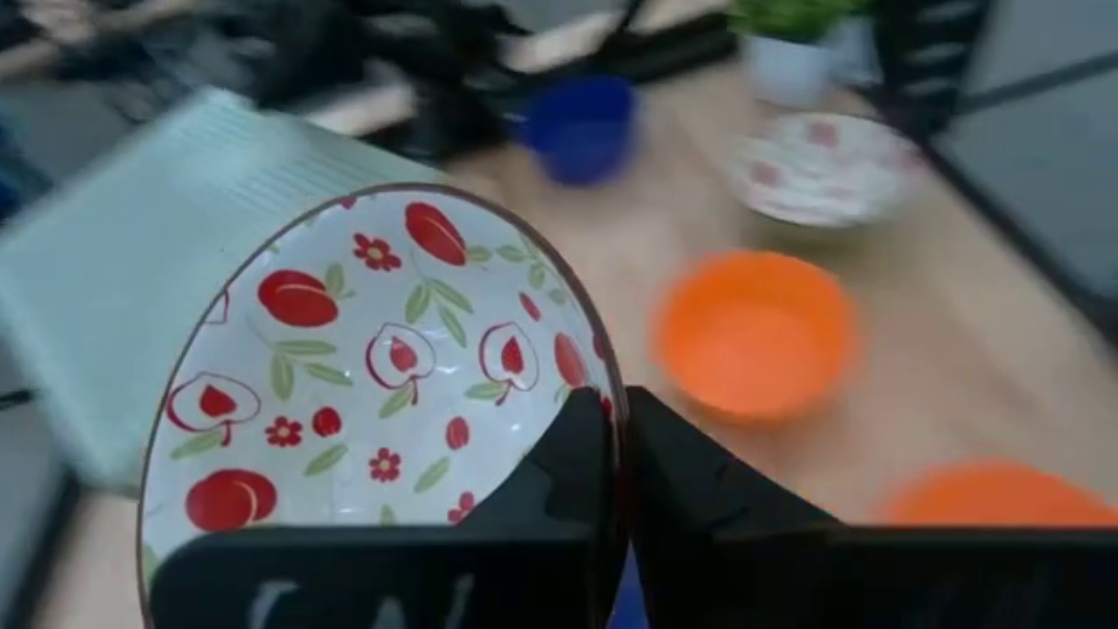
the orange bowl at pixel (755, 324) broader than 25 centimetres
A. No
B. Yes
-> A.
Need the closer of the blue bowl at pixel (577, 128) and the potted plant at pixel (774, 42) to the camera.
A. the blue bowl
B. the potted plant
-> B.
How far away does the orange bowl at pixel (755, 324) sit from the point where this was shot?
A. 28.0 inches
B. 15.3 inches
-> B.
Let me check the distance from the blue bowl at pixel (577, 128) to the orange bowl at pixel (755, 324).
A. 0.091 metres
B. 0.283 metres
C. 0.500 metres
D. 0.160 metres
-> B.
